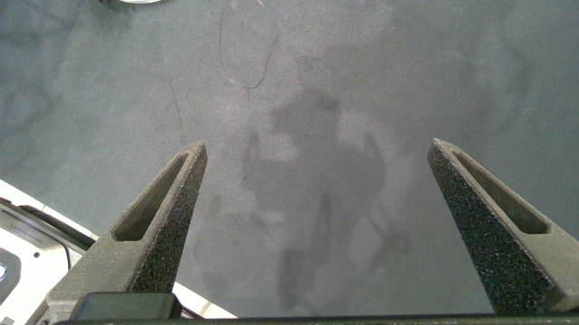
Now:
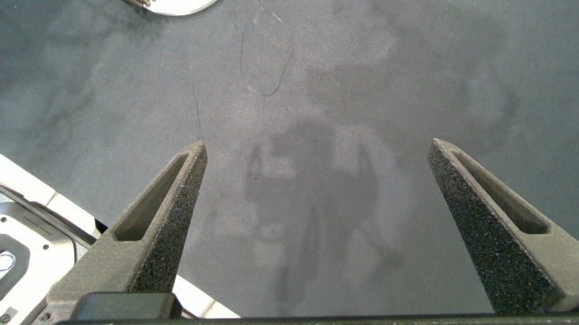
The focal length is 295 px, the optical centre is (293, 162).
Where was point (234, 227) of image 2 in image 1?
[226, 229]
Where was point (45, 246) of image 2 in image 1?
[36, 254]
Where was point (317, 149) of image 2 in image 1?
[309, 144]
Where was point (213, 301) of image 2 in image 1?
[209, 304]
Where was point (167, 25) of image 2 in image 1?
[136, 15]
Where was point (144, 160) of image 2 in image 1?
[125, 164]
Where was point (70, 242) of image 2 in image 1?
[62, 248]
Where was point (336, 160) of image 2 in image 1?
[331, 154]
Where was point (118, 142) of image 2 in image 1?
[96, 146]
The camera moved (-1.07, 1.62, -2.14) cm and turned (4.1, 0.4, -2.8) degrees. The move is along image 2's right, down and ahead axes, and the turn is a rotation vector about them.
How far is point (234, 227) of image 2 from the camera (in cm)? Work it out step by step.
In image 1: (226, 229)
Lens distortion: small
Corrected for the turn = (226, 229) rotated by (-4.1, -0.4, 2.8) degrees = (219, 248)
Shift in y = 248 - 227 = 21 px
Pixels from centre = 248 - 162 = 86 px
Depth = (focal length * move down - pixels from centre * move ahead) / shift = (295 * 1.62 - 86 * (-2.14)) / 21 = (477.9 - (-184.04)) / 21 = 661.94 / 21 = 31.5 cm
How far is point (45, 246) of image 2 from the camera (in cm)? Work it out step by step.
In image 1: (36, 254)
Lens distortion: small
Corrected for the turn = (36, 254) rotated by (-4.1, -0.4, 2.8) degrees = (21, 265)
Shift in x = 21 - 45 = -24 px
Pixels from centre = 21 - 293 = -272 px
Depth = (focal length * move right - pixels from centre * move ahead) / shift = (295 * (-1.07) - (-272) * (-2.14)) / (-24) = (-315.65 - 582.08) / (-24) = -897.73 / (-24) = 37.4 cm
